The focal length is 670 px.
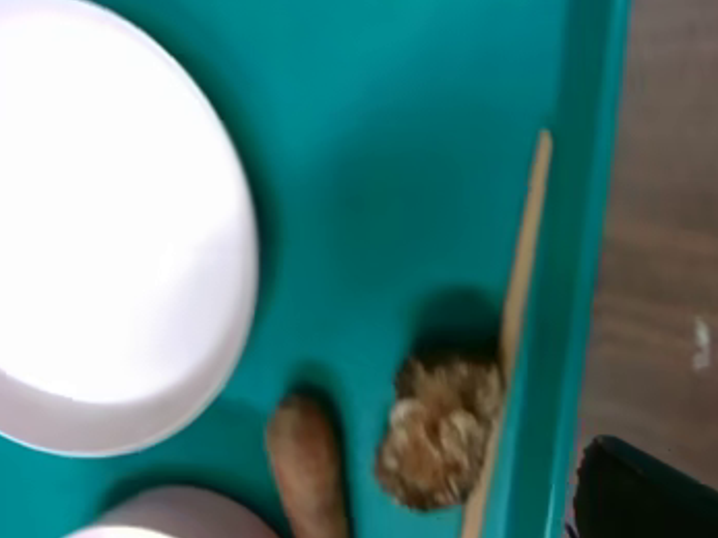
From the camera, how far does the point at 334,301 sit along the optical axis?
10.07 inches

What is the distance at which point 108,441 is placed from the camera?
0.27 meters

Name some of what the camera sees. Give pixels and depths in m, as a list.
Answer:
- plate (54, 218): 0.267 m

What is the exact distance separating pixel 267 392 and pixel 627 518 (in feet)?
0.64

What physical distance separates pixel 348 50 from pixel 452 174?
0.06 meters

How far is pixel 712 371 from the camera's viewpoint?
239 mm

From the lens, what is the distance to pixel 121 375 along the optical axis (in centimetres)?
28.0

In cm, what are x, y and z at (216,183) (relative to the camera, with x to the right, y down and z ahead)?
(-5.4, -3.2, 24.6)

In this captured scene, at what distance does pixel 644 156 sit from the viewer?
0.737 feet

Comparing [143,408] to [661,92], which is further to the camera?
[143,408]

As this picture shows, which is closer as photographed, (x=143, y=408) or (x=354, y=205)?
(x=354, y=205)

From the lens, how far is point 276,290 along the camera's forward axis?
0.26 metres

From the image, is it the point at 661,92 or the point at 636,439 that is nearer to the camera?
the point at 661,92

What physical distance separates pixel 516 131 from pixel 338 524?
0.517 feet

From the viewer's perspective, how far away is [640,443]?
0.25 meters

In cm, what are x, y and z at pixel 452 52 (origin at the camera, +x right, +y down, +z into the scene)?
(3.0, -7.2, 22.4)

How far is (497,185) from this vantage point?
0.766 ft

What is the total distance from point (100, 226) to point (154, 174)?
0.114 ft
